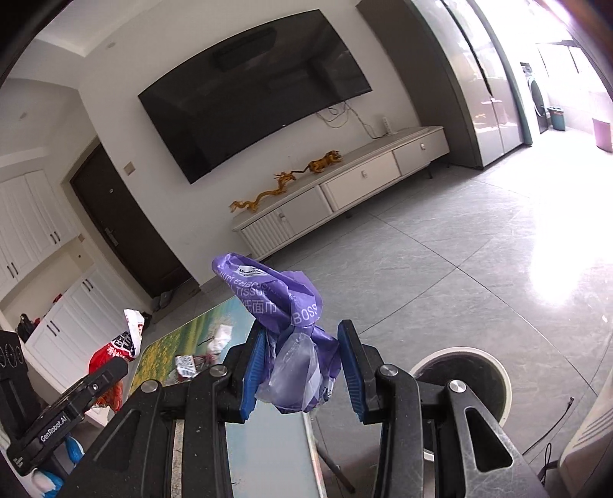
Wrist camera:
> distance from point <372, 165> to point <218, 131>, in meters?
1.11 metres.
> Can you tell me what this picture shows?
A gripper is holding a crumpled plastic package in a living room with a wall-mounted TV, a low cabinet and a tiled floor.
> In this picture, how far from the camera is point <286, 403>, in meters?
0.09 metres.
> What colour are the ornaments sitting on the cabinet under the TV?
They are golden.
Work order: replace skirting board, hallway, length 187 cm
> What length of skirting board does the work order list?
187 cm
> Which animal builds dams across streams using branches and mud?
The beaver
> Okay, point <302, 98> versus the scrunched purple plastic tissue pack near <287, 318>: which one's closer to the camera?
The scrunched purple plastic tissue pack near <287, 318>.
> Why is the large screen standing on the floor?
It isn't; it's mounted on the wall.
